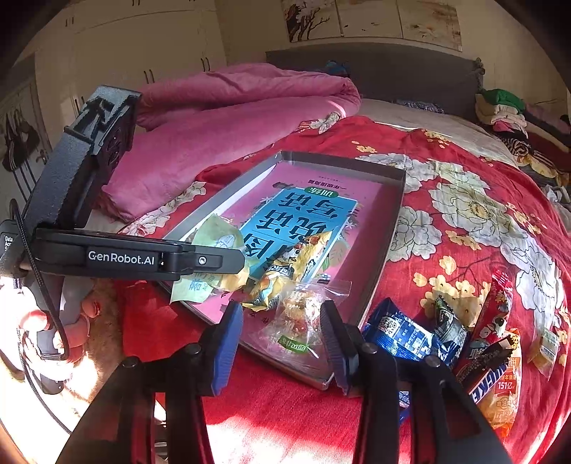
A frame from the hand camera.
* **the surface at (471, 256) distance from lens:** 17 centimetres
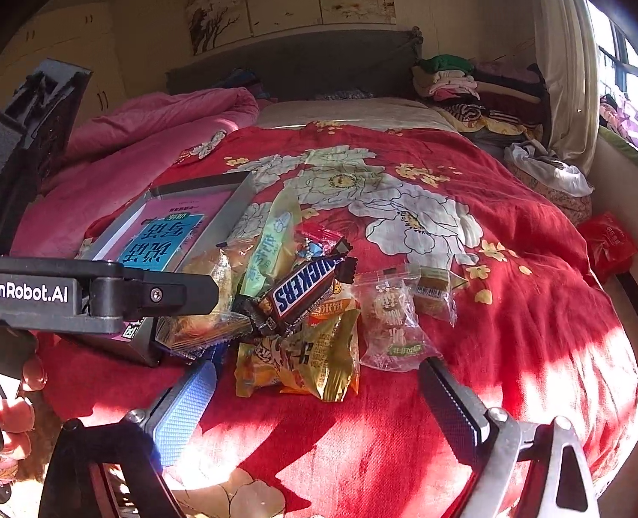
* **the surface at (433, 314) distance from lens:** 18 centimetres
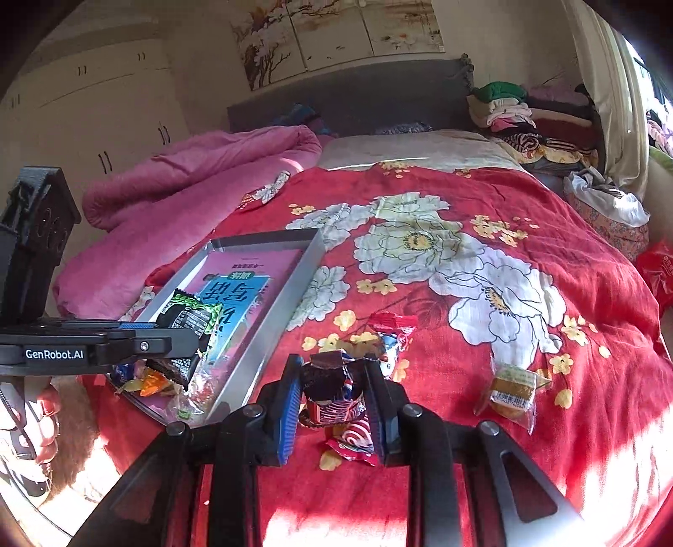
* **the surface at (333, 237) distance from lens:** 38 centimetres
